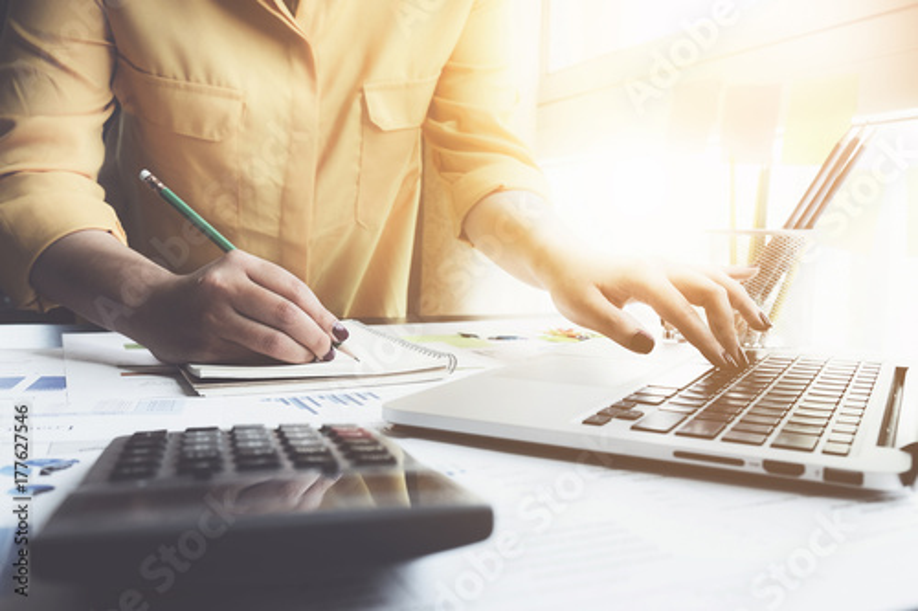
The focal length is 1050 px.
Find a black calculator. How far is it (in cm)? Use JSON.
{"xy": [250, 509], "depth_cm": 40.1}
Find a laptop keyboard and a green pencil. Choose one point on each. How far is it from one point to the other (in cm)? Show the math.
Laptop keyboard: pixel (757, 402), depth ≈ 55.7 cm
Green pencil: pixel (186, 210), depth ≈ 77.3 cm
Gap in the image plane ≈ 38.0 cm
Depth gap = 77.3 - 55.7 = 21.6 cm
Straight-line distance = sqrt(gap in the image plane^2 + depth gap^2) = sqrt(38.0^2 + 21.6^2) = 43.7 cm
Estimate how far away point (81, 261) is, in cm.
80.3
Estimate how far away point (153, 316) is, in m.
0.722
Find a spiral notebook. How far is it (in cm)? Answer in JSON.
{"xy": [331, 375], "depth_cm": 68.5}
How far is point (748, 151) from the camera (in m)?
0.894
